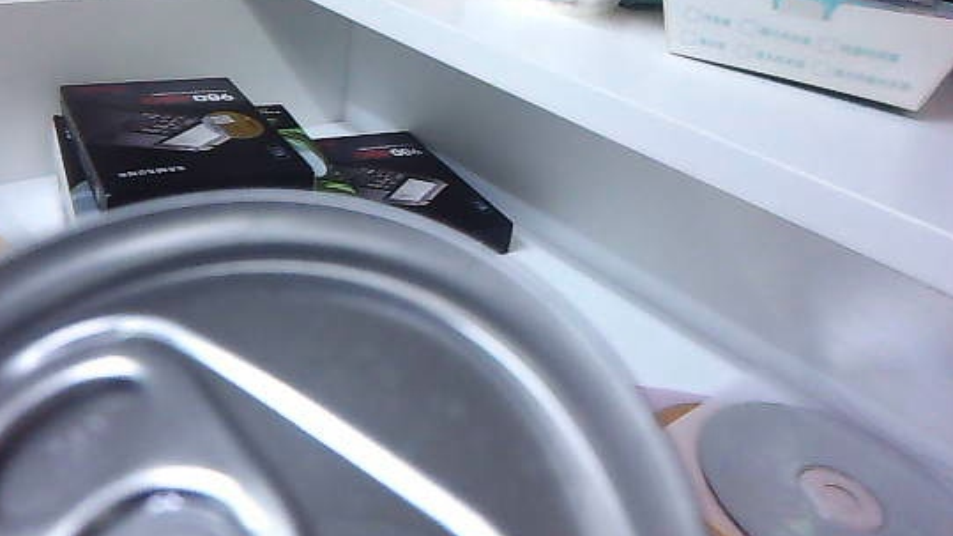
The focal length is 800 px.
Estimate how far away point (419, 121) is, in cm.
58.8
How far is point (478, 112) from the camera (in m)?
0.543
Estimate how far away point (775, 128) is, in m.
0.303
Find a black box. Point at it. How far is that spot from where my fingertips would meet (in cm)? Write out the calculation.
Where the fingertips would meet: pixel (343, 496), depth ~ 9.6 cm
Black box: pixel (163, 137), depth ~ 41.8 cm
Ahead = object depth - fingertip depth = 41.8 - 9.6 = 32.2 cm
Right of the fingertips ~ -12.4 cm
Down from the fingertips ~ -6.1 cm
Straight-line distance = sqrt(ahead**2 + right**2 + down**2) = sqrt(32.2**2 + (-12.4)**2 + (-6.1)**2) = 35.0 cm
